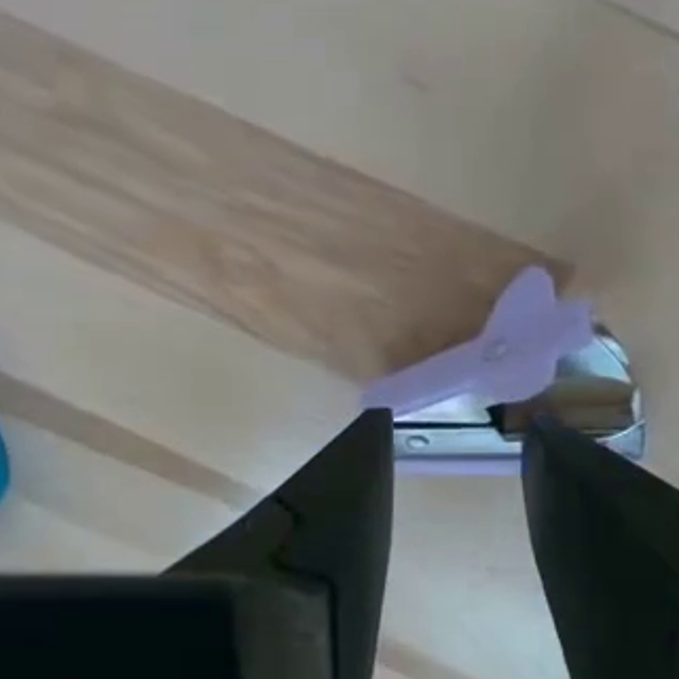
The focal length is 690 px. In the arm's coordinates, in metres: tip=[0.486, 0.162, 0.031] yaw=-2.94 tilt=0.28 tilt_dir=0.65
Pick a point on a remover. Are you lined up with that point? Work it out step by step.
Remover: at (504, 379)
Going straight down, the gripper lands at: (480, 367)
Error right in the picture ≈ 0.005 m
Error up in the picture ≈ -0.001 m
Picture right, in the arm's axes = (cos(yaw), sin(yaw)) = (cos(-2.94), sin(-2.94)) = (-0.980, -0.200)
Picture up, in the arm's axes = (-sin(yaw), cos(yaw)) = (0.200, -0.980)
Move = error right * picture right + error up * picture up = 0.005 * (-0.980, -0.200) + (-0.001) * (0.200, -0.980) = (-0.005, 0.000) m
Target = tip + move = (0.486, 0.162) + (-0.005, 0.000) = (0.481, 0.162) m
Distance to move = sqrt((-0.005)^2 + 0.000^2) = 0.005 m
Lined up (within 0.02 m)? 0.005 < 0.02, so yes
